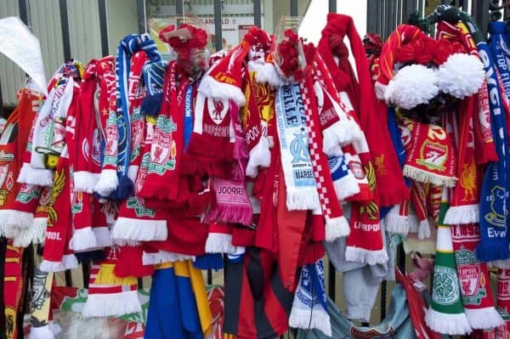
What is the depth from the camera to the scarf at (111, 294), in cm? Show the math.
Edges: (81, 310), (141, 310)
Real size across the line of sight ≈ 17.4 cm
Apparent size = 141 - 81 = 60 px
Focal length ≈ 380 px
Distance = focal length × real size / apparent size = 380 × 17.4 / 60 = 110.2 cm
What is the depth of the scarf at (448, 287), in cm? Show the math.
Edges: (438, 225), (461, 335)
Real size across the line of sight ≈ 33.6 cm
Apparent size = √((461 - 438)² + (335 - 225)²) = 112 px
Distance = focal length × real size / apparent size = 380 × 33.6 / 112 = 114.0 cm
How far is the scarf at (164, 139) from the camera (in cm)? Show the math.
Edges: (178, 64), (148, 199)
Real size across the line of sight ≈ 37.6 cm
Apparent size = √((178 - 148)² + (199 - 64)²) = 138 px
Distance = focal length × real size / apparent size = 380 × 37.6 / 138 = 103.5 cm
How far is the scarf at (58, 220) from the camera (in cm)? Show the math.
Edges: (66, 156), (49, 271)
Real size across the line of sight ≈ 33.5 cm
Apparent size = √((66 - 49)² + (271 - 156)²) = 116 px
Distance = focal length × real size / apparent size = 380 × 33.5 / 116 = 109.7 cm
